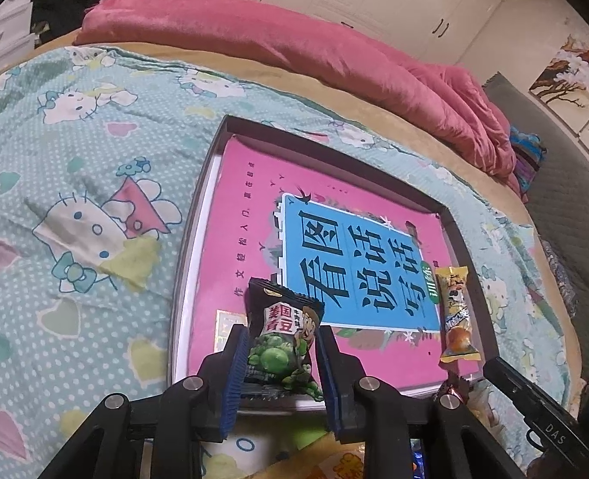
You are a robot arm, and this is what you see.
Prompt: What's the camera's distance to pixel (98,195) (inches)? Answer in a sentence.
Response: From the viewpoint of this photo, pixel (98,195) is 6.0in away.

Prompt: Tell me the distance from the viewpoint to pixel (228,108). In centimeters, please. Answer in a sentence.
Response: Looking through the camera, pixel (228,108) is about 28.6cm away.

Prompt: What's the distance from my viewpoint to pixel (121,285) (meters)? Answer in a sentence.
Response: Looking through the camera, pixel (121,285) is about 0.134m away.

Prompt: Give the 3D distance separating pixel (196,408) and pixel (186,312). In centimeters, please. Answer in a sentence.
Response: Going straight from pixel (196,408) to pixel (186,312) covers 8.2cm.

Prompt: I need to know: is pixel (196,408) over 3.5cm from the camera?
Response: Yes.

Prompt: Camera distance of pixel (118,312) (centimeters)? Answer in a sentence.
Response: Looking through the camera, pixel (118,312) is about 12.3cm away.

